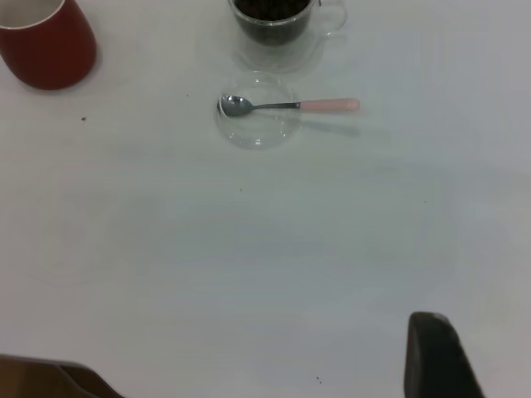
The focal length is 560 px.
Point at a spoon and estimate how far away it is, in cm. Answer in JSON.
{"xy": [235, 106], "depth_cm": 57.7}
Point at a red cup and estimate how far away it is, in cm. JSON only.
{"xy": [48, 41], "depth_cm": 53.4}
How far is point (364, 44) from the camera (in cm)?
61.4
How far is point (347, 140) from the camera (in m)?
0.56
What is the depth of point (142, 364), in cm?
45.7
